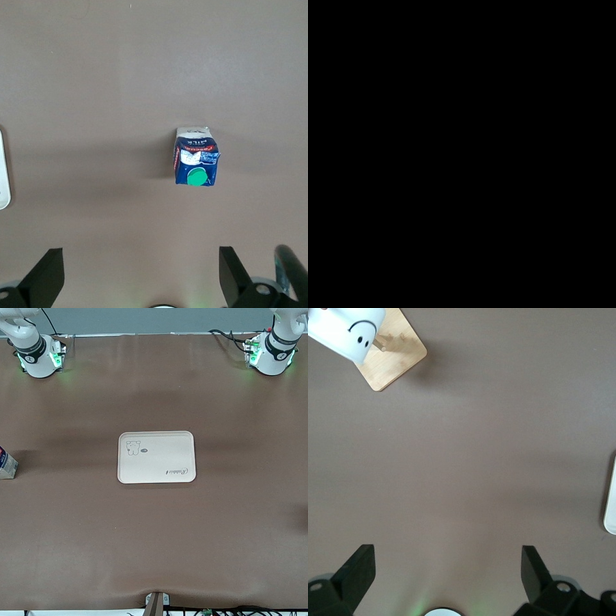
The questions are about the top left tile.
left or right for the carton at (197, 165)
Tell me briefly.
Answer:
Easy: right.
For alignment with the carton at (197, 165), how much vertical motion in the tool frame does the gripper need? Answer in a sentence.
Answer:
Go 11 millimetres up.
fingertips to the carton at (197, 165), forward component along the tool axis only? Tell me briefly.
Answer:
Around 277 millimetres forward.
